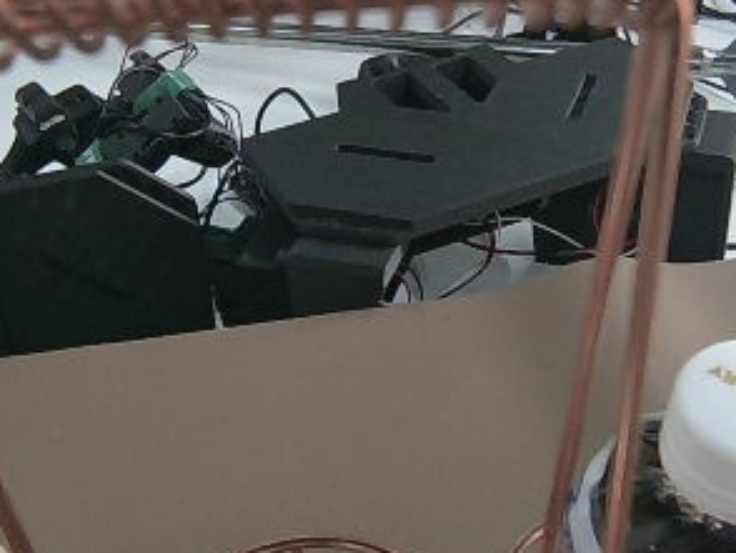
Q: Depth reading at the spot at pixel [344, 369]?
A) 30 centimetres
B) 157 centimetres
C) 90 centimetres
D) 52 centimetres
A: D
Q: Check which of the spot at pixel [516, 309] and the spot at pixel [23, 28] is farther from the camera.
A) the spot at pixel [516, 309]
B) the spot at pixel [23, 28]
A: A
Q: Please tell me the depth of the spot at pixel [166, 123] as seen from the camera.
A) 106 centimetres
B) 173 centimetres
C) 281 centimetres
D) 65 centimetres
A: D
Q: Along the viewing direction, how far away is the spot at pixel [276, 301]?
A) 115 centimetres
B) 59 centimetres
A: B
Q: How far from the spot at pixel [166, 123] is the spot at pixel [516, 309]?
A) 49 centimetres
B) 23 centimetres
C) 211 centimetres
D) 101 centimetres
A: B
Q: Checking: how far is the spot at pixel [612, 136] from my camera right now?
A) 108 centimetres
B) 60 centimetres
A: B
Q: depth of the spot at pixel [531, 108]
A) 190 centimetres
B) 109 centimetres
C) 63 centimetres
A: C
